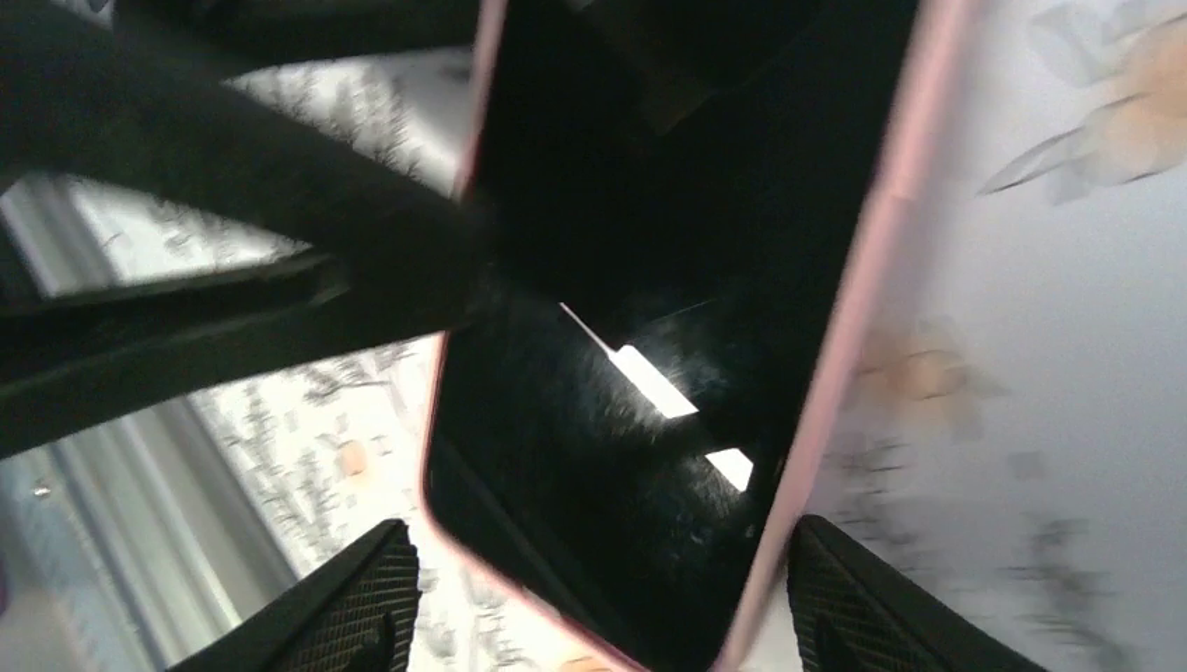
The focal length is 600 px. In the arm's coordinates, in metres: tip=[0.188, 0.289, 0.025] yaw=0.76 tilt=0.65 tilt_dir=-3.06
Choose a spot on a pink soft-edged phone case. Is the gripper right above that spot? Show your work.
Pink soft-edged phone case: at (941, 42)
Spot straight below the gripper: (643, 531)
Offset right in the picture: about 0.044 m
Offset up in the picture: about 0.074 m
Picture right, in the arm's axes = (cos(yaw), sin(yaw)) = (cos(0.76), sin(0.76)) = (0.725, 0.689)
Picture up, in the arm's axes = (-sin(yaw), cos(yaw)) = (-0.689, 0.725)
Move = offset right * picture right + offset up * picture up = 0.044 * (0.725, 0.689) + 0.074 * (-0.689, 0.725) = (-0.019, 0.084) m
New position = tip + move = (0.188, 0.289) + (-0.019, 0.084) = (0.169, 0.373) m
Distance to move = sqrt((-0.019)^2 + 0.084^2) = 0.086 m
Lined up (within 0.02 m)? 0.086 >= 0.02, so no
